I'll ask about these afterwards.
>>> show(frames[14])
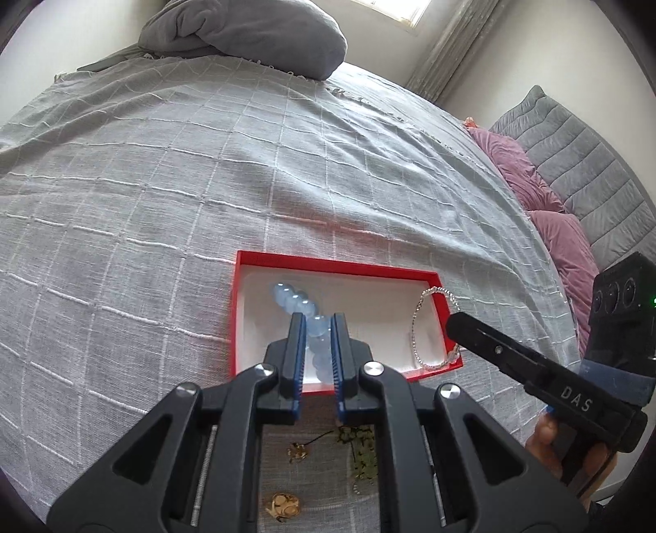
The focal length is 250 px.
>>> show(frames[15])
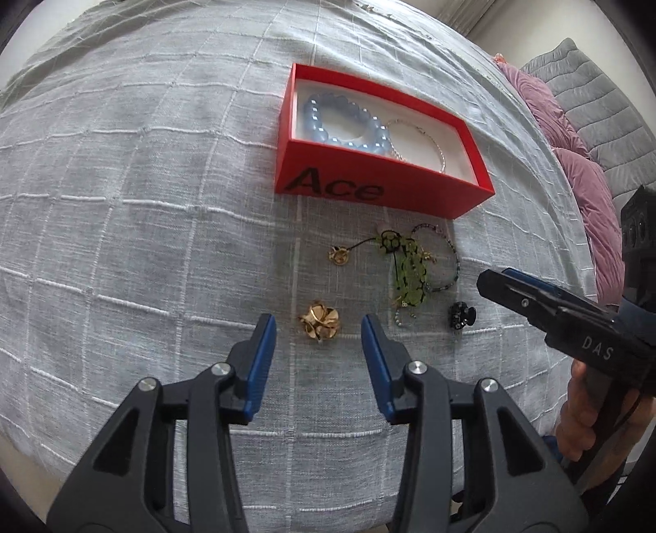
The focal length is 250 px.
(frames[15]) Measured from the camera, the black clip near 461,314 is 7.3 inches away.
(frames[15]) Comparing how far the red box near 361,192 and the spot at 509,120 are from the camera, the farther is the spot at 509,120.
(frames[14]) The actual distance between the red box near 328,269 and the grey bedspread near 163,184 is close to 7.9 inches.
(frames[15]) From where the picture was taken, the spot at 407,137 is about 7.3 inches away.
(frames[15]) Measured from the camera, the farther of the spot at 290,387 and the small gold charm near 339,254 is the small gold charm near 339,254.
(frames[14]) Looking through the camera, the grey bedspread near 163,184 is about 9.1 inches away.
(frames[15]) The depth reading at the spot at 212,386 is 2.6 inches.
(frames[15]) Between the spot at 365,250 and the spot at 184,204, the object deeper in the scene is the spot at 365,250.
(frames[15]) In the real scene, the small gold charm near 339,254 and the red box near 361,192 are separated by 2.0 inches, point to point.
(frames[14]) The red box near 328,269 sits 7.5 inches from the camera.
